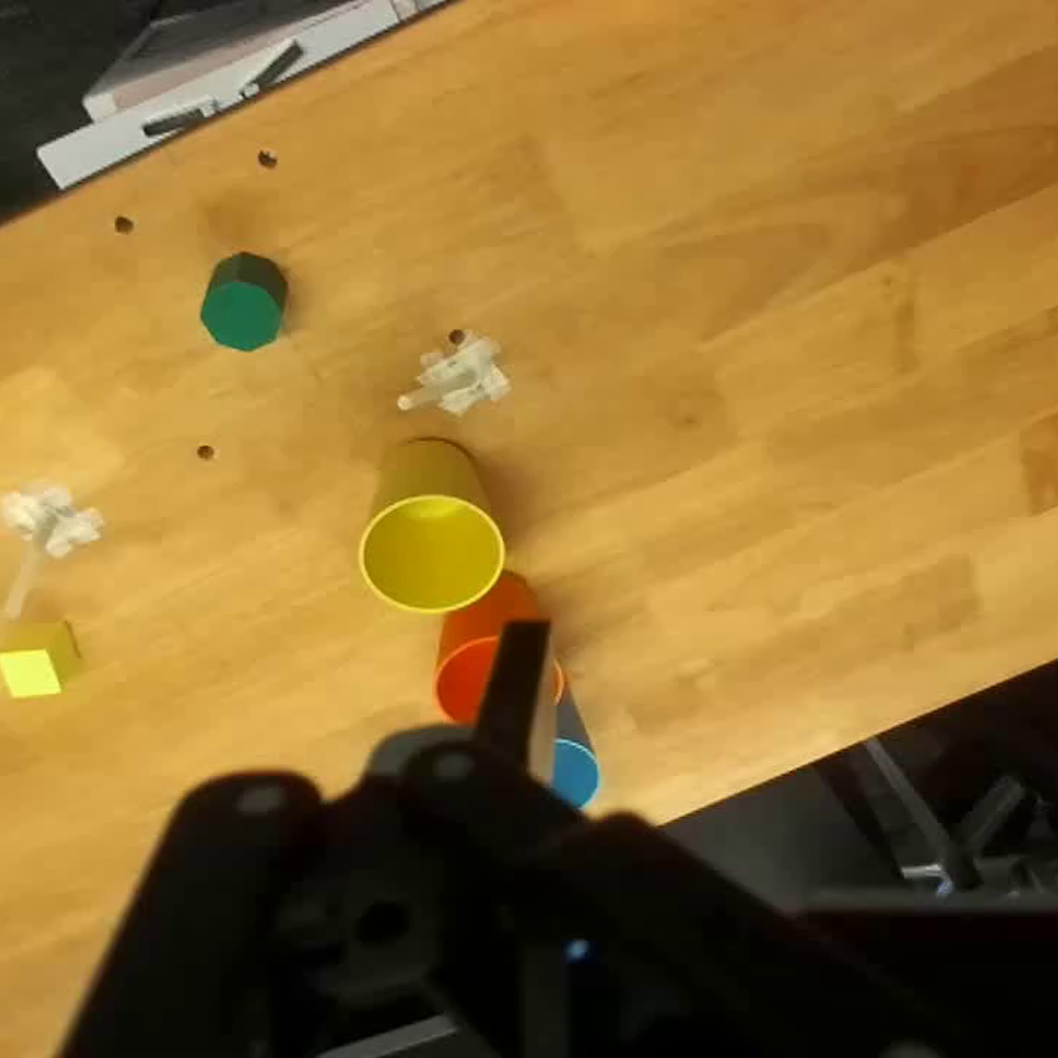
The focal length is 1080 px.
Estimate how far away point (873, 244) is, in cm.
61.5
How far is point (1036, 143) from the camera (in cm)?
59.8
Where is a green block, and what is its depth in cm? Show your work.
Position in the image: (243, 306)
Edges: (232, 348), (258, 256)
Size in pixels = √((258 − 232)² + (348 − 256)²) = 96 px
Physical size ≈ 4.9 cm
Depth = focal length × physical size / size in pixels = 1080 × 4.9 / 96 = 55.1 cm
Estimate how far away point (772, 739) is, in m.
0.830
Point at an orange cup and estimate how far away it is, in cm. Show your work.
Position in the image: (472, 626)
Edges: (437, 701), (520, 576)
Size in pixels = √((520 − 437)² + (701 − 576)²) = 150 px
Physical size ≈ 9.3 cm
Depth = focal length × physical size / size in pixels = 1080 × 9.3 / 150 = 67.0 cm
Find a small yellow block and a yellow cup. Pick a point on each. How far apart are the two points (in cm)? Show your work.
Small yellow block: at (40, 659), depth ≈ 64.1 cm
Yellow cup: at (432, 548), depth ≈ 63.2 cm
Offset in the image plane ≈ 24.4 cm
Depth offset = 64.1 − 63.2 = 0.9 cm
Straight-line distance = √(offset in the image plane² + depth offset²) = √(24.4² + 0.9²) = 24.4 cm
